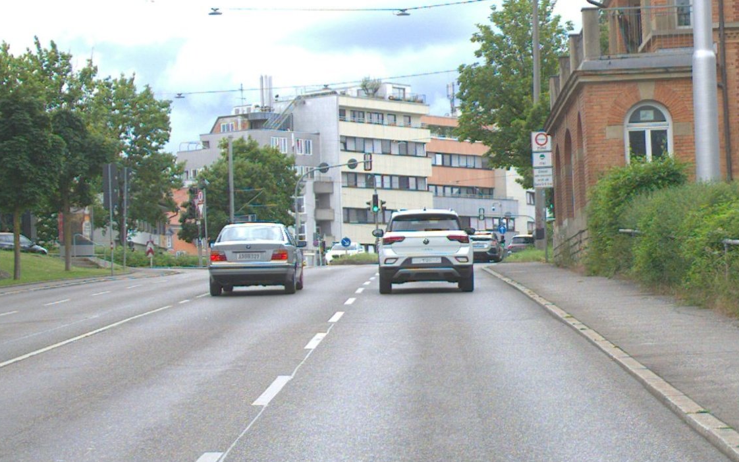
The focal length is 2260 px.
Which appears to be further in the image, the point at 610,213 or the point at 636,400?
the point at 610,213

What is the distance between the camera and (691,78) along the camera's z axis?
50213mm

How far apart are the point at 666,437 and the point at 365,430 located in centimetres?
211

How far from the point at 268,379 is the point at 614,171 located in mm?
30779

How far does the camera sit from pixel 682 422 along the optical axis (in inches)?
618

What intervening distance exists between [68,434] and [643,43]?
144ft

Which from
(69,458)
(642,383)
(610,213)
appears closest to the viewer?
(69,458)

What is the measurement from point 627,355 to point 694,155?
72.8 ft

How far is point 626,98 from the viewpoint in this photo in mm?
50224

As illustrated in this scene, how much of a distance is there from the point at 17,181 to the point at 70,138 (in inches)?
90.4

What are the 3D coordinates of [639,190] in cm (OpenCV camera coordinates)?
(524, -78, 4363)

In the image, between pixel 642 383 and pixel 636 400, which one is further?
pixel 642 383

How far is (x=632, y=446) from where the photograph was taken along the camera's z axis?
46.8 ft

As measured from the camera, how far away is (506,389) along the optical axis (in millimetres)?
18500

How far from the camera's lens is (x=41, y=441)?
15.2 meters

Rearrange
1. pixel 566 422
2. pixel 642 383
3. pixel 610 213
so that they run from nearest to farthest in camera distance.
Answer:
pixel 566 422 < pixel 642 383 < pixel 610 213

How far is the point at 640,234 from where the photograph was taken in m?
42.8

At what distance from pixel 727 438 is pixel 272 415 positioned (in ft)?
12.7

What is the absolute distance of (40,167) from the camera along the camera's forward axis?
7577 centimetres

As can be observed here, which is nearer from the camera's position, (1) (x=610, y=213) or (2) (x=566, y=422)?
(2) (x=566, y=422)

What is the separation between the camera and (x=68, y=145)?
76919mm

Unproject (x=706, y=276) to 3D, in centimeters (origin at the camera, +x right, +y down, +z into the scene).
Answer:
(494, 66, 3294)

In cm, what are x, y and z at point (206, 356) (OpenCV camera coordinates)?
(-168, 129, 2334)
